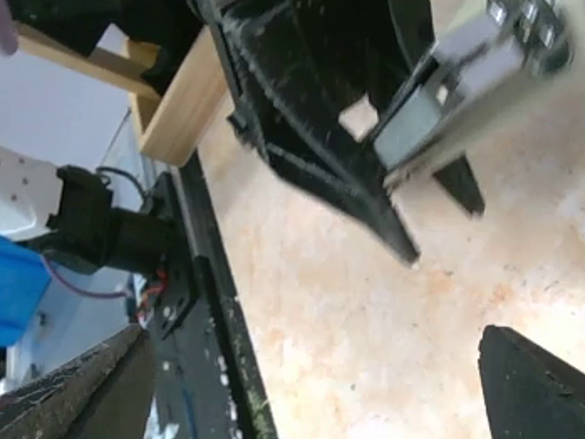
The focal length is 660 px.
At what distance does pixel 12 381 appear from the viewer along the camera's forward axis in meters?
1.08

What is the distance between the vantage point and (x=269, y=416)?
0.50 meters

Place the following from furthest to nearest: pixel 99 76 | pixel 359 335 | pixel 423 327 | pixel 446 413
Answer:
pixel 99 76, pixel 359 335, pixel 423 327, pixel 446 413

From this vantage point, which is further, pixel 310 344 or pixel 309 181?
pixel 310 344

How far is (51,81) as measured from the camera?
0.89m

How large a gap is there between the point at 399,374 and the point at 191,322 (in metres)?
0.28

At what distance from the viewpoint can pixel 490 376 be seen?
0.14 meters

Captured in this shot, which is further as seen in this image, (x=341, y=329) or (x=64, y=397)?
(x=341, y=329)

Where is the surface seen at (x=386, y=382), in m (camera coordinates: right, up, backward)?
(0.057, -0.100, -0.394)

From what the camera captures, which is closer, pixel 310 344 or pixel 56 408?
pixel 56 408

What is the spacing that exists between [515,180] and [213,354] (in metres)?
0.32

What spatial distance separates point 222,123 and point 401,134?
47.7 cm

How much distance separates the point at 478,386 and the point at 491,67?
8.71 inches

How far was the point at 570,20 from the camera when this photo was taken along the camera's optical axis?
5.65 inches

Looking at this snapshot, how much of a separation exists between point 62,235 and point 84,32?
17.6 cm

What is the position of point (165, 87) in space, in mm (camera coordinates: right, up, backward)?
(-142, 147, -754)

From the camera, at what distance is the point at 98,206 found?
636 millimetres

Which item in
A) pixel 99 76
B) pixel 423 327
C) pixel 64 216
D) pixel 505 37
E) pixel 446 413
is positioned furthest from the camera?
pixel 99 76

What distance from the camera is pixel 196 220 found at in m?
0.68

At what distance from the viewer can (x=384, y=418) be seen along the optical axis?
388 mm

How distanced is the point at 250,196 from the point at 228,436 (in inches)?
8.18

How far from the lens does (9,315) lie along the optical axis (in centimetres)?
106.3

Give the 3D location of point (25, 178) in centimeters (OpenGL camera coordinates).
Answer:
(-22.5, 3.4, -57.3)
